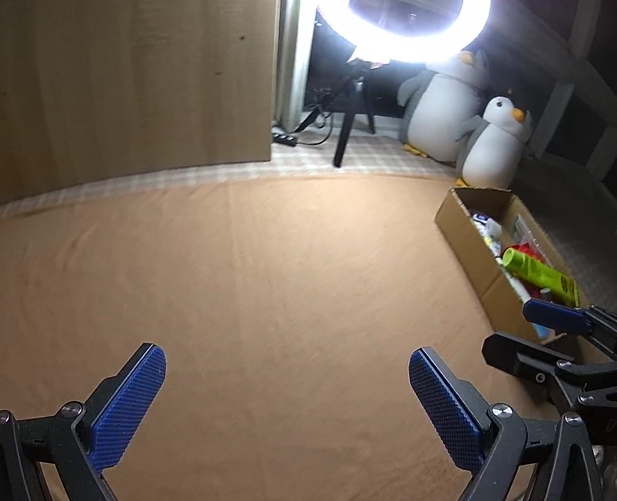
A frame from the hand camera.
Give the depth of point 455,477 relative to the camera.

~20.2 cm

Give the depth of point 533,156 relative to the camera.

~80.1 cm

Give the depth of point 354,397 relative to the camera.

~25.3 cm

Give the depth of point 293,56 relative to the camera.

~44.0 cm

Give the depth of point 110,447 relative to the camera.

~5.6 cm

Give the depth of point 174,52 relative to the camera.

~32.4 cm

